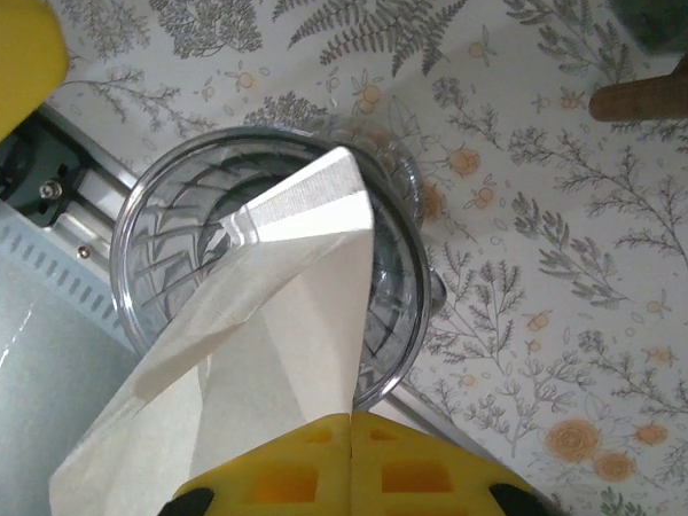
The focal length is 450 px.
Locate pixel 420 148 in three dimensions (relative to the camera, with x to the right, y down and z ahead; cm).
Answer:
(4.9, -7.0, 28.9)

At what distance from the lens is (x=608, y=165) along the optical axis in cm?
27.8

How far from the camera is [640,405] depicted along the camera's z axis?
327 millimetres

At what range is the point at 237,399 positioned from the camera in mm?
105

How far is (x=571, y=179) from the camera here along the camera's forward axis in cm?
28.3

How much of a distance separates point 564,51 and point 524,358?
0.206 m

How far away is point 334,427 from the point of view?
82mm

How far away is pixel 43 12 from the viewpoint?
0.081 metres

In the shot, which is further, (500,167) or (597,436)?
(597,436)

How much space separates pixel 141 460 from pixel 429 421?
0.964 ft

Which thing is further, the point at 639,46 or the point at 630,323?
the point at 630,323

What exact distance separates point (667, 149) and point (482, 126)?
0.370ft

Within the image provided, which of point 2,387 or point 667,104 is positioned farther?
point 2,387

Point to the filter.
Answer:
(260, 321)

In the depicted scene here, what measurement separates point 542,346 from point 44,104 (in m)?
0.393

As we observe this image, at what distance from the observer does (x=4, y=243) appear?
1.151 ft

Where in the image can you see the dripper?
(169,206)

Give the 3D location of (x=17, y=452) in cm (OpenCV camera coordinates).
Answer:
(-30.9, 18.4, 41.7)

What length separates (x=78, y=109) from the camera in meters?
0.309
